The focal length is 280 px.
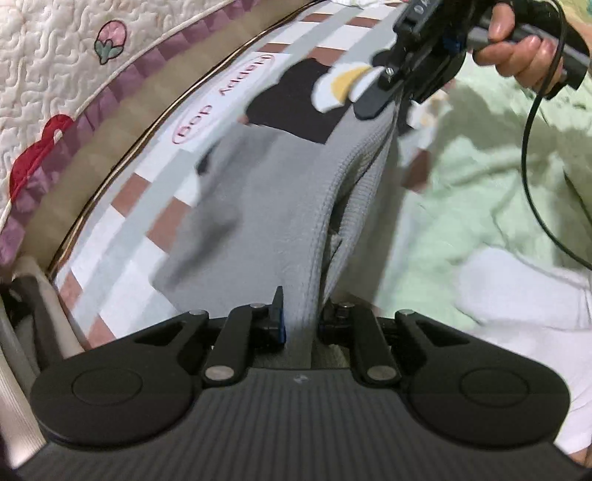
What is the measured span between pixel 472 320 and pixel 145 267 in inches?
15.02

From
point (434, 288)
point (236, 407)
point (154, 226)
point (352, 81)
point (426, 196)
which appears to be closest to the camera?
point (236, 407)

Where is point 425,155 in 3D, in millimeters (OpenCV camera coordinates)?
(157, -94, 310)

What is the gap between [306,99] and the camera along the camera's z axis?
402 millimetres

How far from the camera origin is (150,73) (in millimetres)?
384

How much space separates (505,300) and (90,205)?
62.4cm

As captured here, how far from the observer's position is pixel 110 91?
33.5 centimetres

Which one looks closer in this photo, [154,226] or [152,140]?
[154,226]

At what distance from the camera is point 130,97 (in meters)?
0.378

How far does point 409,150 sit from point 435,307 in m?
0.199

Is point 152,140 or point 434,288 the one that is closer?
point 434,288

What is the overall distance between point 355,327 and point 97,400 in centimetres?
7.9

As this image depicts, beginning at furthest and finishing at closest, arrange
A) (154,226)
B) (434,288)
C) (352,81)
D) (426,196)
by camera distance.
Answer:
(352,81)
(154,226)
(426,196)
(434,288)

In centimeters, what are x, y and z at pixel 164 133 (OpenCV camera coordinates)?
(-24.1, -17.5, 43.2)

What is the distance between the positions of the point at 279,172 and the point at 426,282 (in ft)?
0.683

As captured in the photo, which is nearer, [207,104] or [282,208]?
[282,208]

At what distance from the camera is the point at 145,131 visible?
44.8 centimetres

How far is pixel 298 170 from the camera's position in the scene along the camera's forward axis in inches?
12.90

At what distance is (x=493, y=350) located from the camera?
6.1 cm

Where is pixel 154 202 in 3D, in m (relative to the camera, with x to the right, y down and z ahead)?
(-0.212, -0.042, 0.363)

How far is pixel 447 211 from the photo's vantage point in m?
0.263

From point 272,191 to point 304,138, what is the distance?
0.099 m

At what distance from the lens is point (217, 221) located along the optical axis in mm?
312
